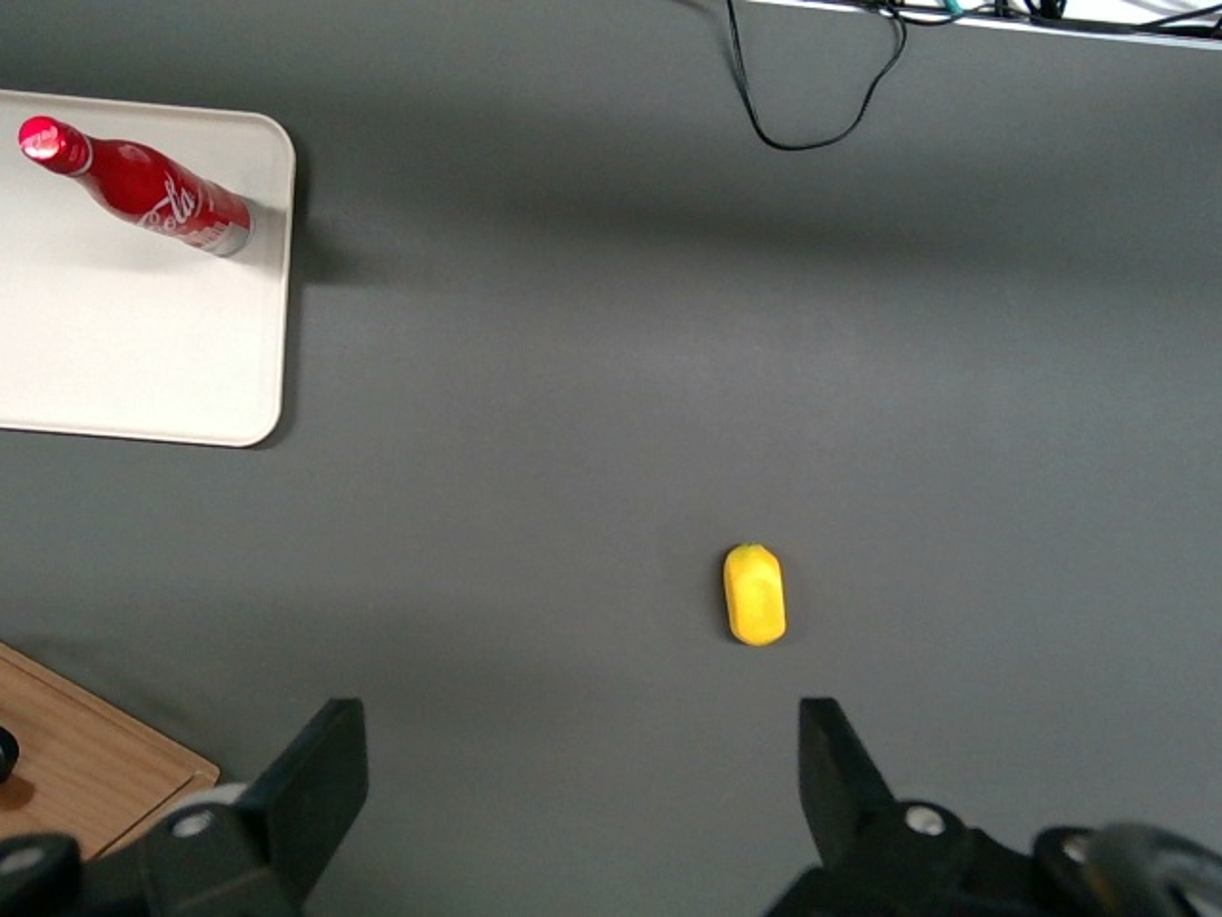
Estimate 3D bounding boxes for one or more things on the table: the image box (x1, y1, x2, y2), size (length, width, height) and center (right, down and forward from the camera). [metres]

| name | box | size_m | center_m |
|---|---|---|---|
| yellow block | [724, 544, 787, 646] | [0.076, 0.043, 0.044] | [0.114, 0.108, 0.596] |

